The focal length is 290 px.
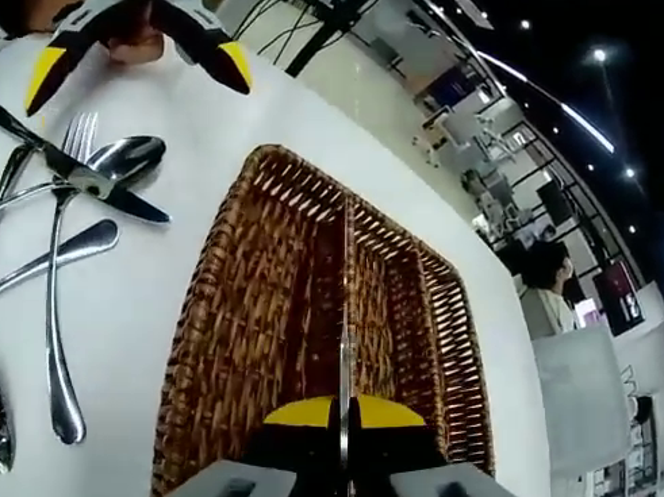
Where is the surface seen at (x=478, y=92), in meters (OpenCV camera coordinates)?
(2.805, -3.128, 4.450)

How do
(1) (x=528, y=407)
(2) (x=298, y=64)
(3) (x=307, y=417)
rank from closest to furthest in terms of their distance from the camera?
(3) (x=307, y=417), (1) (x=528, y=407), (2) (x=298, y=64)

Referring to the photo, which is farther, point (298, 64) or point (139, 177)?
point (298, 64)

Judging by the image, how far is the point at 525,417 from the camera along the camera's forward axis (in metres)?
0.396

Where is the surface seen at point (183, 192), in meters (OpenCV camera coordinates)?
(-0.109, -0.042, 0.186)

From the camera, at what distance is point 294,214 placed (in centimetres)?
23.6

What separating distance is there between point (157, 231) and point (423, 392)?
220 mm

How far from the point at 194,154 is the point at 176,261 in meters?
0.101

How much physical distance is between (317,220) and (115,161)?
0.169 metres

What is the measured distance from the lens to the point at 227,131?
24.8cm

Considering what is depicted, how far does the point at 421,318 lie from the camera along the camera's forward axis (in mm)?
225

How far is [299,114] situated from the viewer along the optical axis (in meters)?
0.358

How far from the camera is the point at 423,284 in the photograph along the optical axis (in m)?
0.238

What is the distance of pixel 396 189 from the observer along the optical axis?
0.432 metres

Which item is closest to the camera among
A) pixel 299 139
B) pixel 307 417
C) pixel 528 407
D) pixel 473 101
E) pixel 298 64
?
pixel 307 417

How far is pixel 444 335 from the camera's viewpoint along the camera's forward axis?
0.271 metres

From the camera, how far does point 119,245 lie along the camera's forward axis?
0.137 metres

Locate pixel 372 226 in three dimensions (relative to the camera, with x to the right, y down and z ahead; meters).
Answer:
(0.036, -0.020, 0.252)

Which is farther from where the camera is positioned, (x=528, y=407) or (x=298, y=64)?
(x=298, y=64)

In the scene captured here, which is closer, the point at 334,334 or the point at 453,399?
the point at 334,334

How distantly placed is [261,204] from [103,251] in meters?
0.124

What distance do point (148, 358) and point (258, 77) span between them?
376 millimetres

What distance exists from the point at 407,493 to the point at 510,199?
17.602 feet
